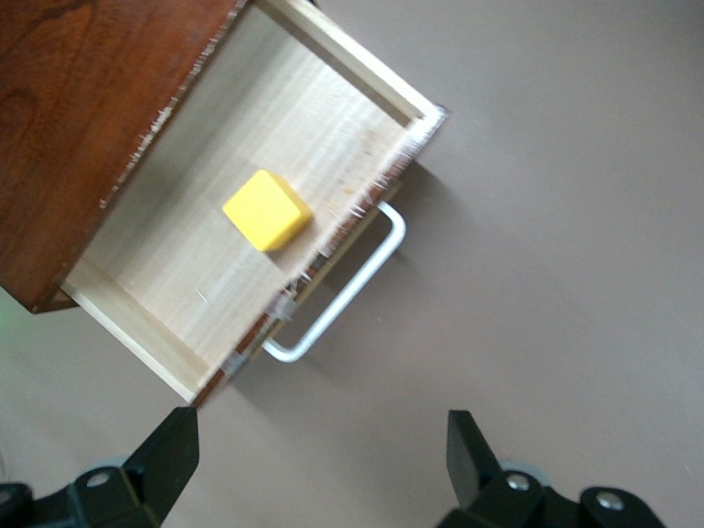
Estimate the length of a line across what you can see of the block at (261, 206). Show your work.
Real size ≈ 6.0 cm
Opposite edges: (242, 186), (293, 238)
Apparent size = √((293 − 242)² + (238 − 186)²) = 73 px
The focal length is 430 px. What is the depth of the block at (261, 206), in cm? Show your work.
Distance = focal length × real size ÷ apparent size = 430 × 6.0 ÷ 73 = 35.3 cm
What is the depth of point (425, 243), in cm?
49.1
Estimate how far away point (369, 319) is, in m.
0.51
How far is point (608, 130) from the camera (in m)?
0.45
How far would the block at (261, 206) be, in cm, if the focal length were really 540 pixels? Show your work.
Distance = focal length × real size ÷ apparent size = 540 × 6.0 ÷ 73 = 44.4 cm
